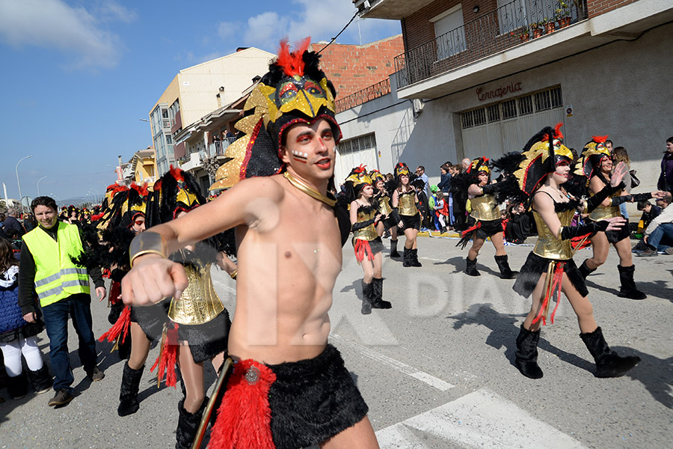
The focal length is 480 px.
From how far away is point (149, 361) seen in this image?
5.78 meters

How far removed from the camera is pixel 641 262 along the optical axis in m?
7.73

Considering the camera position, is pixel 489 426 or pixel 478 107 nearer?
pixel 489 426

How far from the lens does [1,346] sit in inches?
199

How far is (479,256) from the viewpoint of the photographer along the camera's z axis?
9.89 meters

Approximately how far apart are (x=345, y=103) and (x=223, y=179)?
67.8 ft

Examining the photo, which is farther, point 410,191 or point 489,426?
point 410,191

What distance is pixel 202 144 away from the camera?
41.4 metres

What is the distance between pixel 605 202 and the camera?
6.10 meters

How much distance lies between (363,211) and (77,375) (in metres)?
4.28

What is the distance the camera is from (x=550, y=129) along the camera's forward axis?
4.42 m

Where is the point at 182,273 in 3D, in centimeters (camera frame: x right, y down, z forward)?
(-46, 15, 143)

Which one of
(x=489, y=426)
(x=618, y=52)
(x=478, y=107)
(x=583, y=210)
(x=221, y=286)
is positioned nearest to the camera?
(x=489, y=426)

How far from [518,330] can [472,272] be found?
2.86 metres

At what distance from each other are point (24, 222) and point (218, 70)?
92.9 ft

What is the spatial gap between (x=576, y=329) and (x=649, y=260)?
376cm

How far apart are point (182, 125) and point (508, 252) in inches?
1514

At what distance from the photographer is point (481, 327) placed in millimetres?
5469

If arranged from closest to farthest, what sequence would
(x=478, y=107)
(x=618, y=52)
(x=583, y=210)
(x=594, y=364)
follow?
(x=594, y=364), (x=583, y=210), (x=618, y=52), (x=478, y=107)

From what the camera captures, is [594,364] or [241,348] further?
[594,364]

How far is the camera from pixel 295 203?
209 centimetres

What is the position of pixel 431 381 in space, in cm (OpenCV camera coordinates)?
(83, 137, 416)

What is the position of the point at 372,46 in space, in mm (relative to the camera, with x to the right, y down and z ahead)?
(1913, -9366, 25156)
